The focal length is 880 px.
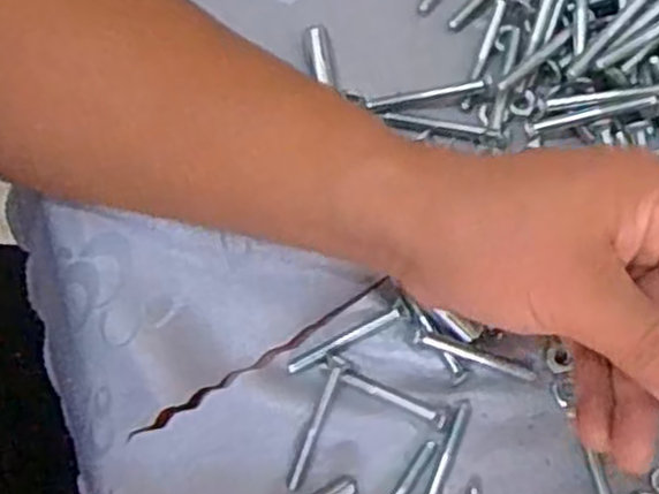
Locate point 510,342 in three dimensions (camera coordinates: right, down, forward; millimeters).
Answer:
(76, 40, 363)

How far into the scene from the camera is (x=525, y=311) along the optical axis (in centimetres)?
28.6

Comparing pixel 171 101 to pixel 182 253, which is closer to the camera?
pixel 171 101

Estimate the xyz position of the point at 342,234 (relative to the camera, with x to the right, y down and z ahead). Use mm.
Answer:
(5, -4, 307)

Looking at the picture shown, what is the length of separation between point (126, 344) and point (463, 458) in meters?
0.148

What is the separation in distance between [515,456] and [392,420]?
5.3 cm

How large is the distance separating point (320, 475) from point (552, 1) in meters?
0.227

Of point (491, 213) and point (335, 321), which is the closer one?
point (491, 213)

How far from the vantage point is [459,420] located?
1.173 feet

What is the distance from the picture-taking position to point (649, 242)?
280 millimetres

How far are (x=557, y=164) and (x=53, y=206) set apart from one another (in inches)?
8.69

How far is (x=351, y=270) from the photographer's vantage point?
0.373 metres

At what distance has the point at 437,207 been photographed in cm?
28.8

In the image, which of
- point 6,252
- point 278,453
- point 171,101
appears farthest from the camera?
point 6,252

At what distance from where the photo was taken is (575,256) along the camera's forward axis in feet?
0.894

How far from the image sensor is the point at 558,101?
0.379 meters

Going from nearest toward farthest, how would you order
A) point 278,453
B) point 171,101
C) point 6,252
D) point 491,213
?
point 491,213, point 171,101, point 278,453, point 6,252

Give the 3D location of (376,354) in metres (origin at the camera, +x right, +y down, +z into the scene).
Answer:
(0.019, 0.044, 0.362)

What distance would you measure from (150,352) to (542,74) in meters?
0.209

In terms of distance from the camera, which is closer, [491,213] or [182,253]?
[491,213]

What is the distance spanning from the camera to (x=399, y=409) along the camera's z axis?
0.358 metres

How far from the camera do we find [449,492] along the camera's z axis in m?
0.352
